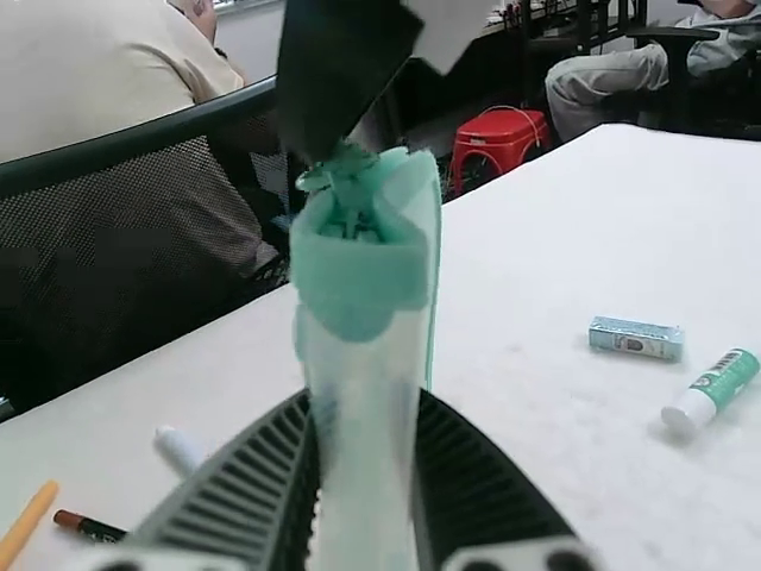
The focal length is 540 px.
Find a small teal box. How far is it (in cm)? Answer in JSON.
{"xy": [659, 342], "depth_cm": 33.7}
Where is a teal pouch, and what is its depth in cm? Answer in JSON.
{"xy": [363, 427], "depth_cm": 11.2}
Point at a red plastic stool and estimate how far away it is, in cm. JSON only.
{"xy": [497, 139], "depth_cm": 198.5}
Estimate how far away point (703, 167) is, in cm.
53.1
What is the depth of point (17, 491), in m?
0.402
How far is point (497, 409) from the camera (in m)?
0.334
